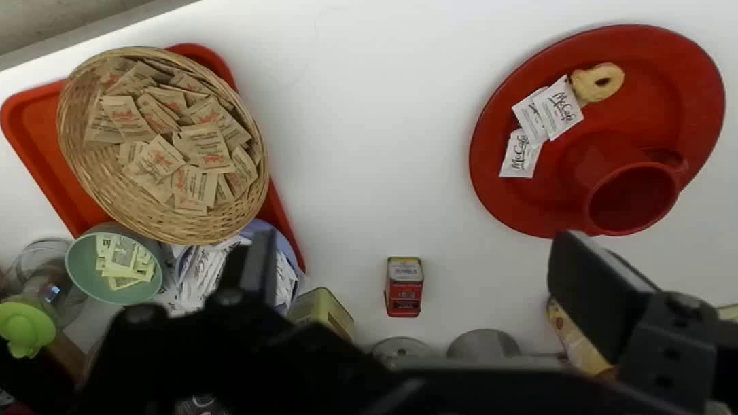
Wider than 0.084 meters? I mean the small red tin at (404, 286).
No.

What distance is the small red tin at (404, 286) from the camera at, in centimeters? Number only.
65.1

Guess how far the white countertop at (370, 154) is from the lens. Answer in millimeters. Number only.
589

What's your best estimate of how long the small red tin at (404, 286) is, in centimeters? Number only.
8.3

